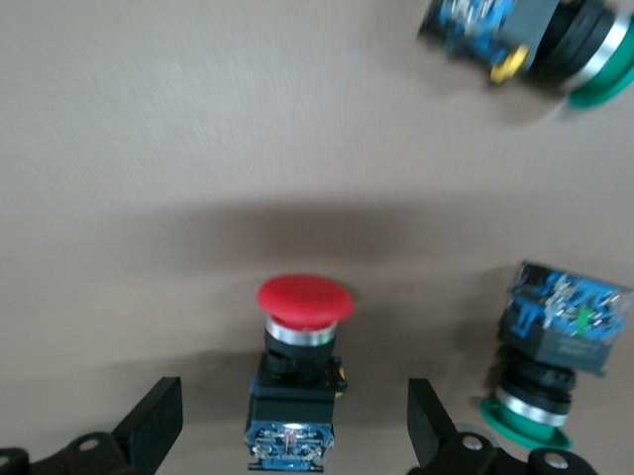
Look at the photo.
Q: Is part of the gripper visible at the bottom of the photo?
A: Yes, two black gripper fingers can be seen along the bottom edge.
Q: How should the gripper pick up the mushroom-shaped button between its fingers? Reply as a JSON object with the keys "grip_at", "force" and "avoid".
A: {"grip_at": "the sides of the dark body below the cap", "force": "gentle but firm", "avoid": "pressing down on the cap"}
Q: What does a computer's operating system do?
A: It manages the computer's hardware and lets other programs run on it.
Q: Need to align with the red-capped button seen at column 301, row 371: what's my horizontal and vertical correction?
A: 0.3 cm to the right, then 1.3 cm up
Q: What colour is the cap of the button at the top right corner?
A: Green
